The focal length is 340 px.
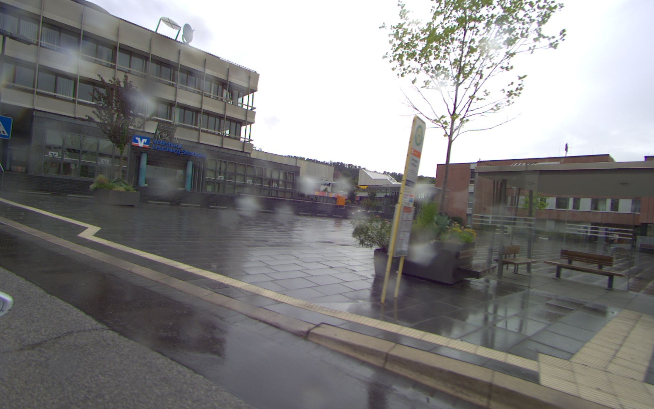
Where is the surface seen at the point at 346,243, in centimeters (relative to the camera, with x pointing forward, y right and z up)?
(1306, 72, -112)

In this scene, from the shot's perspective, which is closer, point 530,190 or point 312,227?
point 530,190

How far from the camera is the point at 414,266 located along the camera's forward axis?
7720mm

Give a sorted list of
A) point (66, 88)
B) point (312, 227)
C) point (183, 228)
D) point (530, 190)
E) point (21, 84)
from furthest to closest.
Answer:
1. point (66, 88)
2. point (21, 84)
3. point (312, 227)
4. point (183, 228)
5. point (530, 190)

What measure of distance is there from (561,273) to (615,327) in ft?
17.2

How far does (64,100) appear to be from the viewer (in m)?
27.4

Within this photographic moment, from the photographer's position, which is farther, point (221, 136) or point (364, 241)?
point (221, 136)

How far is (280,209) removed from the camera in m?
28.4

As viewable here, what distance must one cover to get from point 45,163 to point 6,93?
6380mm

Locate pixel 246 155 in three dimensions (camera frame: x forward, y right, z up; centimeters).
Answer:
(3764, -916, 628)

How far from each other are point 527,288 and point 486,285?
39.5 inches

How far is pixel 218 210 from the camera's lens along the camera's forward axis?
24.2m

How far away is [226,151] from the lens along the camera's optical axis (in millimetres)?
36014

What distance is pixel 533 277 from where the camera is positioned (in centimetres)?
969

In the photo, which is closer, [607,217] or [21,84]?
[21,84]

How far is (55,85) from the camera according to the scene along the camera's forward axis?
27.0 m

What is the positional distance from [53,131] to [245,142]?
1724 cm

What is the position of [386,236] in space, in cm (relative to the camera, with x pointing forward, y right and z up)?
(761, 132, -50)

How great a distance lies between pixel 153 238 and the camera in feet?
30.8

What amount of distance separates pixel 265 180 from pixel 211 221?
19.7 meters

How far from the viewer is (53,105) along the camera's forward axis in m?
26.1

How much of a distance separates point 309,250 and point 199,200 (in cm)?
1641

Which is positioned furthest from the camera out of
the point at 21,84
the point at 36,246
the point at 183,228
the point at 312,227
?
the point at 21,84
